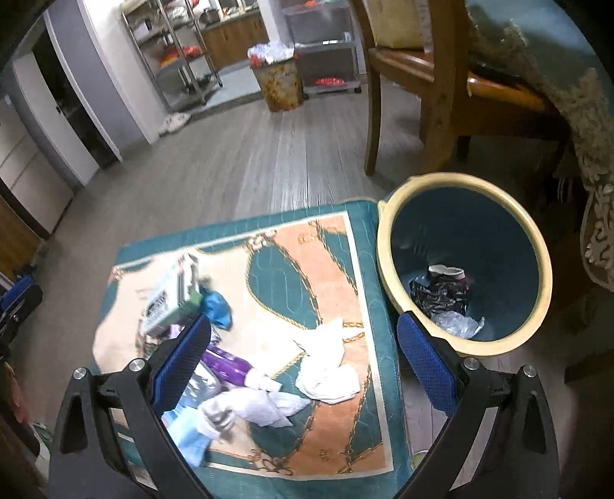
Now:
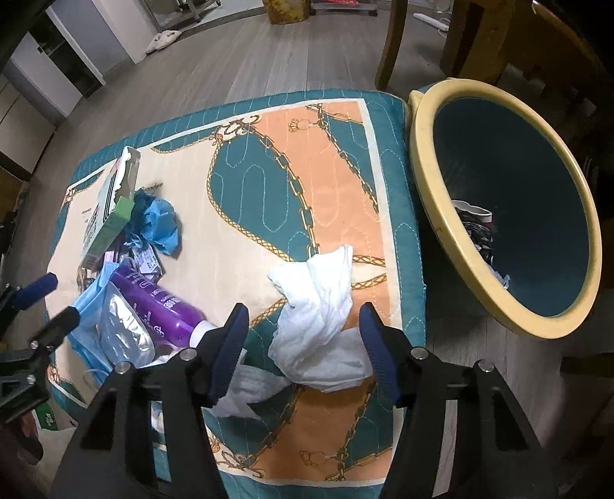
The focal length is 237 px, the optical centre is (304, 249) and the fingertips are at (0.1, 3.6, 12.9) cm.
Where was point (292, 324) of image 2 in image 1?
[309, 365]
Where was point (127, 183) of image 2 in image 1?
[193, 281]
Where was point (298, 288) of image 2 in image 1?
[311, 344]
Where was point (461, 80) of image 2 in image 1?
[417, 179]
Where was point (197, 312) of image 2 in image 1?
[247, 363]
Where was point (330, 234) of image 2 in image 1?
[329, 312]
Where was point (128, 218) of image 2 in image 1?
[199, 305]
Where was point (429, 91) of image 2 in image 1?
[390, 199]
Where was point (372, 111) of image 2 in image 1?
[353, 221]
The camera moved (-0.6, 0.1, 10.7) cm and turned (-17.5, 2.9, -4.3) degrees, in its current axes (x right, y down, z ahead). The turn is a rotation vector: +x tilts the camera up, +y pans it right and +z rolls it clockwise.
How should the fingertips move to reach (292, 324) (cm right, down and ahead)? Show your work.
Match in image 1: (309, 365)
Lens distortion: too large to triangulate
Depth by eye: about 13.5 cm
Right of the camera = (x - centre x) * depth / focal length = (292 - 304) * 13.5 / 237 = -0.7 cm
Down from the camera = (y - centre y) * depth / focal length = (324 - 249) * 13.5 / 237 = 4.3 cm
From the fingertips = (right, down, depth) - fingertips = (-0.7, 4.3, 13.5) - (0.1, 3.6, 12.9) = (-0.8, 0.7, 0.6) cm
Would the fingertips close on that exact spot? yes
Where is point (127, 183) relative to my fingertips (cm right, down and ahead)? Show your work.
Match in image 1: (193, 281)
Lens distortion: too large to triangulate
Depth by eye: about 13.6 cm
Right of the camera: about -13.4 cm
Down from the camera: about -5.0 cm
From the fingertips = (right, down, depth) - fingertips = (-13.4, -5.0, 13.6) - (0.1, 3.6, 12.9) = (-13.5, -8.6, 0.7) cm
Would the fingertips close on that exact spot? no
